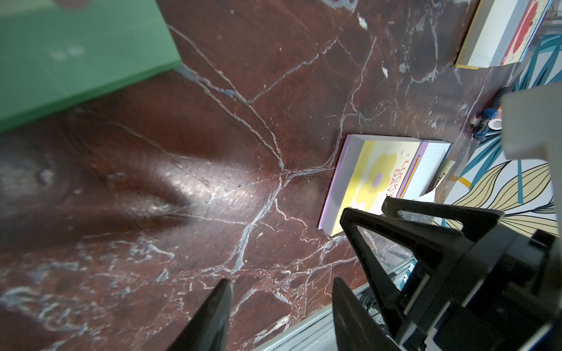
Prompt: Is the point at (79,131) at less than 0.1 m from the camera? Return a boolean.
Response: True

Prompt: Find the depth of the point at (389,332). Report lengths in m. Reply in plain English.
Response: I'd say 0.117 m.

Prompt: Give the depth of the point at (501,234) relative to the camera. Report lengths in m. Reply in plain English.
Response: Its depth is about 0.110 m.

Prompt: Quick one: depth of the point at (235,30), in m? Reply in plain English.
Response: It's 0.085 m away.

